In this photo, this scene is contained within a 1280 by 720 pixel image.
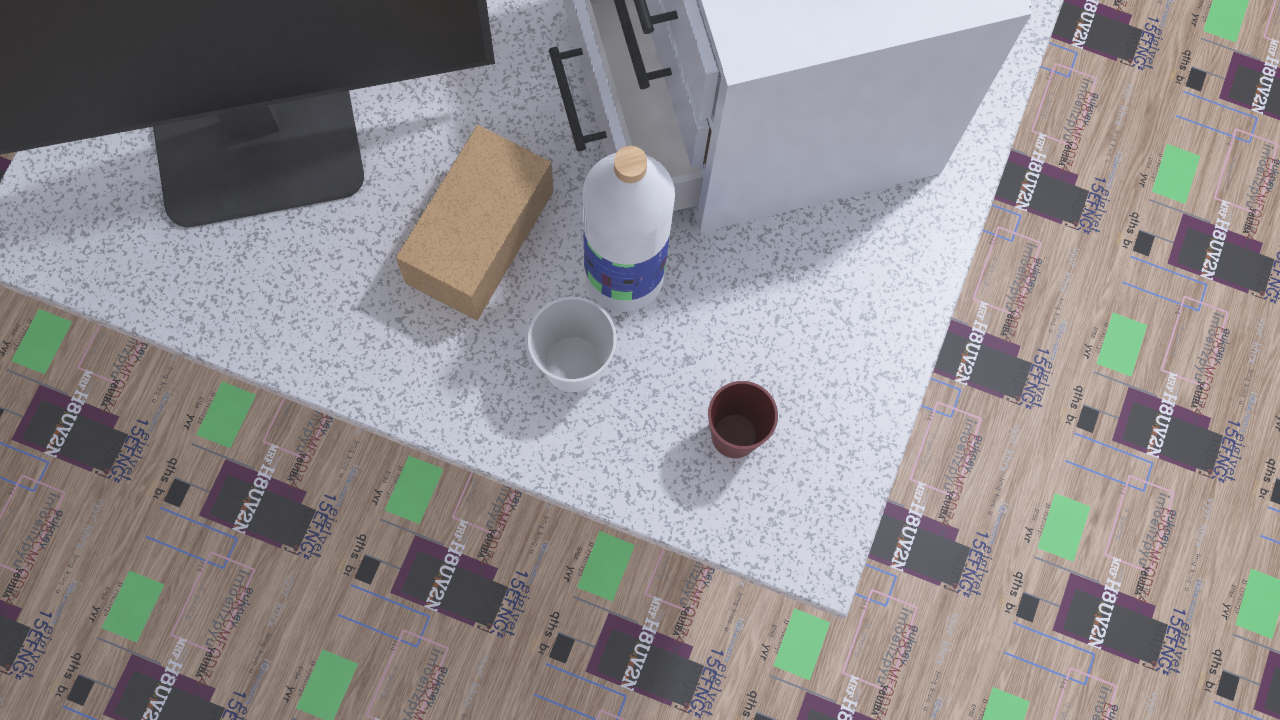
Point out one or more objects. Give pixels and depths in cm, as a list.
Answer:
- monitor (227,76): 151.7 cm
- cup (741,418): 160.9 cm

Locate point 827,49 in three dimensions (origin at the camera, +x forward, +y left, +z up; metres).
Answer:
(1.330, -0.166, 0.275)

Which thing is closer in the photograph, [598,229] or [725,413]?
[598,229]

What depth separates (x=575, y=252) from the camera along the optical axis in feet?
5.44

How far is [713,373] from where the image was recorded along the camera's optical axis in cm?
162.6

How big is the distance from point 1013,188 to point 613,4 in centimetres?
113.0

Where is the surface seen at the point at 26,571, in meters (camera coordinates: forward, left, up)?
(2.389, 0.975, -0.336)

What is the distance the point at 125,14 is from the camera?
1.37 m

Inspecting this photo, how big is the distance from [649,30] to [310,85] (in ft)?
1.29

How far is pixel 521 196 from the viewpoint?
5.197ft

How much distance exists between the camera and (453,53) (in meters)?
1.57

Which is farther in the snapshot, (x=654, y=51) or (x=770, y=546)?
(x=654, y=51)

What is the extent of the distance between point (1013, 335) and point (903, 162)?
993 millimetres

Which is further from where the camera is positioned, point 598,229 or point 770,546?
point 770,546

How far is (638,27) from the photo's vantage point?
5.626 ft

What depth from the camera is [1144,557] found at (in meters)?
2.45

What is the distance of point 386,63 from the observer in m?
1.56

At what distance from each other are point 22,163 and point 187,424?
858 millimetres
